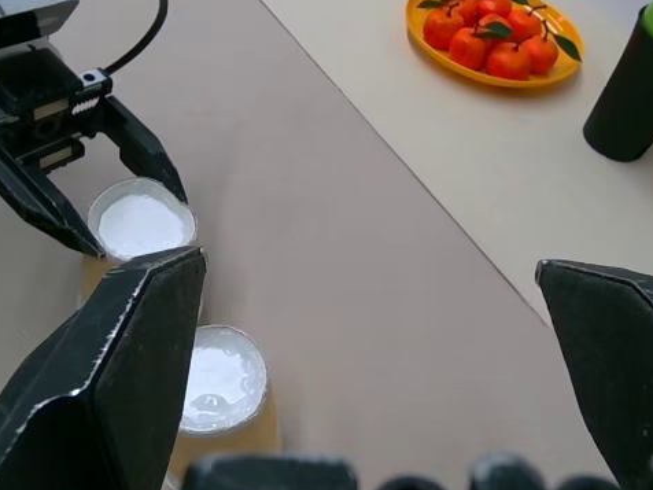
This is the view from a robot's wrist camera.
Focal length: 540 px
[request] Please tell me the depth of the spot at (59, 297) as seen from the camera. (Unit: centimeters) Tell me briefly.
[reply] About 32.5 centimeters from the camera.
[request] Is the camera closer to the spot at (624, 485) than to the spot at (104, 120)? (Y/N)
[reply] Y
[request] The spot at (39, 217) is how far from the camera? (Unit: centimeters) Tell me briefly.
[reply] I'd estimate 26.4 centimeters.
[request] What's the 3D distance the spot at (624, 485) to the spot at (325, 273)? (Unit: centimeters) Tell me briefly.
[reply] ~30.7 centimeters
[request] Tell me the distance between the spot at (59, 297) and the spot at (306, 188). (Unit: centimeters) Tell me briefly.
[reply] It's about 19.0 centimeters.
[request] camera to the spot at (321, 335) distance pls
(Unit: centimeters) Tell me briefly.
[reply] About 34.9 centimeters.
[request] Give the depth of the spot at (325, 273) relative to the camera. (Unit: centimeters) Tell me briefly.
[reply] It's 37.8 centimeters away.
